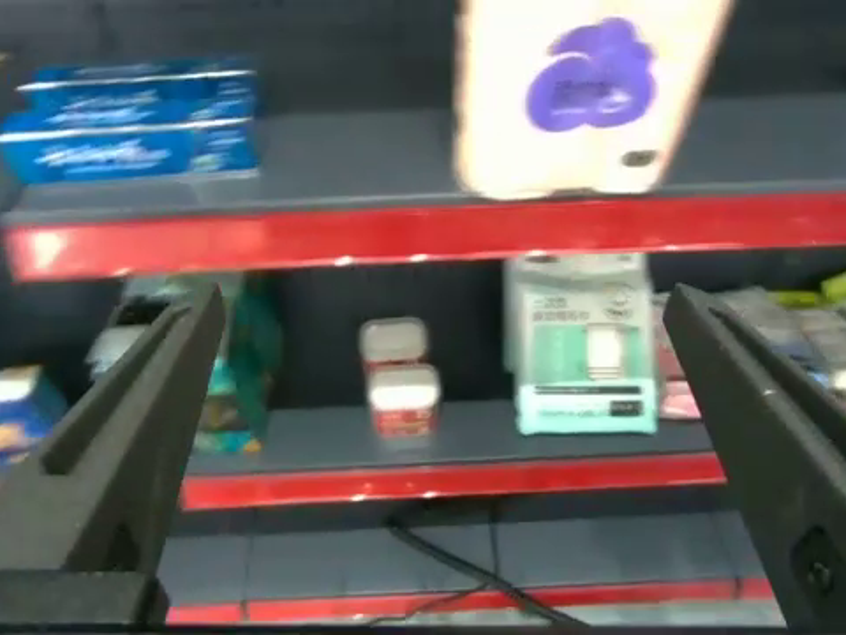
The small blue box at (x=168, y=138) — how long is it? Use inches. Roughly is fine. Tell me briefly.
At its longest, the small blue box at (x=168, y=138) measures roughly 7 in.
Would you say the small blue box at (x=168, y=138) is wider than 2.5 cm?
yes
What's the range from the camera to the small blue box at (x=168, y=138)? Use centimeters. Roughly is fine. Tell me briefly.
The distance from the camera to the small blue box at (x=168, y=138) is 42 cm.
